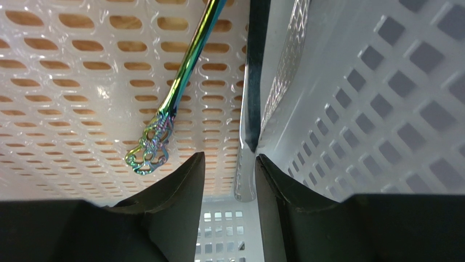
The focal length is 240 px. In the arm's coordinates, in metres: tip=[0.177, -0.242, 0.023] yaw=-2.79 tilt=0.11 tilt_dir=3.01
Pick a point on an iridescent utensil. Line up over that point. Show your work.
Iridescent utensil: at (185, 82)
Where the gripper would land: (227, 148)
Offset right in the picture ≈ -0.018 m
Offset up in the picture ≈ 0.061 m
Picture right, in the arm's axes = (cos(yaw), sin(yaw)) = (cos(-2.79), sin(-2.79)) = (-0.939, -0.344)
Picture up, in the arm's axes = (-sin(yaw), cos(yaw)) = (0.344, -0.939)
Move = offset right × picture right + offset up × picture up = -0.018 × (-0.939, -0.344) + 0.061 × (0.344, -0.939) = (0.038, -0.051) m
New position = tip + move = (0.177, -0.242) + (0.038, -0.051) = (0.215, -0.293) m
Length of the move = √(0.038² + (-0.051)²) = 0.064 m
Lined up before moving (within 0.02 m)? 0.064 ≥ 0.02, so no
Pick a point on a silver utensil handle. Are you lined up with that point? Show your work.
Silver utensil handle: at (244, 183)
Where the gripper would land: (227, 148)
Offset right in the picture ≈ 0.012 m
Offset up in the picture ≈ -0.054 m
Picture right, in the arm's axes = (cos(yaw), sin(yaw)) = (cos(-2.79), sin(-2.79)) = (-0.939, -0.344)
Picture up, in the arm's axes = (-sin(yaw), cos(yaw)) = (0.344, -0.939)
Move = offset right × picture right + offset up × picture up = 0.012 × (-0.939, -0.344) + (-0.054) × (0.344, -0.939) = (-0.030, 0.047) m
New position = tip + move = (0.177, -0.242) + (-0.030, 0.047) = (0.147, -0.195) m
Length of the move = √((-0.030)² + 0.047²) = 0.056 m
Lined up (within 0.02 m)? 0.056 ≥ 0.02, so no
